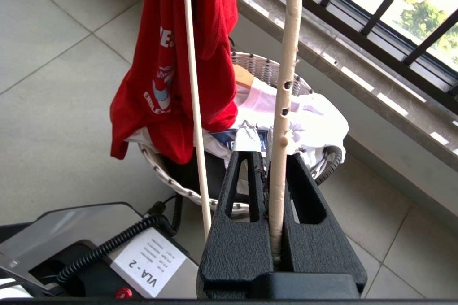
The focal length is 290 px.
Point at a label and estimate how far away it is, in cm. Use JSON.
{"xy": [148, 260], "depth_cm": 53.8}
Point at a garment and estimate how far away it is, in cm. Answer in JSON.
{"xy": [162, 113], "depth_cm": 50.5}
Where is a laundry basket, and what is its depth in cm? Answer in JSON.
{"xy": [259, 65], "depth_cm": 66.1}
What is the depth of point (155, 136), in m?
0.537
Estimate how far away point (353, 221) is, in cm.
89.2
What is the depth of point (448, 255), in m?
0.900
